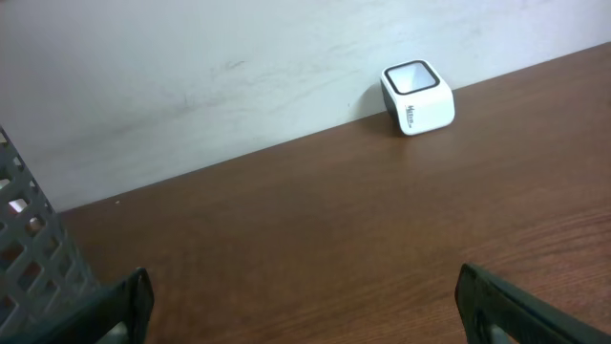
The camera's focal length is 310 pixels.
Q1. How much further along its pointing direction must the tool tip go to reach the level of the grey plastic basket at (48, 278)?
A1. 11.8 cm

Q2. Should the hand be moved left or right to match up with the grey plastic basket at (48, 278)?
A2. left

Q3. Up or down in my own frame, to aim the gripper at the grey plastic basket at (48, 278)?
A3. down

